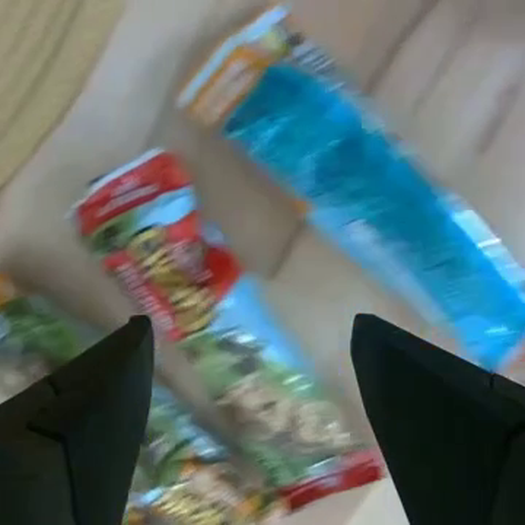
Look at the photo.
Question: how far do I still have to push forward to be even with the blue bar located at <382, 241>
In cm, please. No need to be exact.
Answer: Around 3cm to go.

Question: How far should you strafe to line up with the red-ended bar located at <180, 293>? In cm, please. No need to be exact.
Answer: 2cm left to line up with the red-ended bar located at <180, 293>.

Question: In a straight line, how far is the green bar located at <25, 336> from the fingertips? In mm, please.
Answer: Close to 70mm.

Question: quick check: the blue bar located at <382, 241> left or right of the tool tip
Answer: Right, judging by the image.

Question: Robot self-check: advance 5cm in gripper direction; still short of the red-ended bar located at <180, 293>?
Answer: Nope.

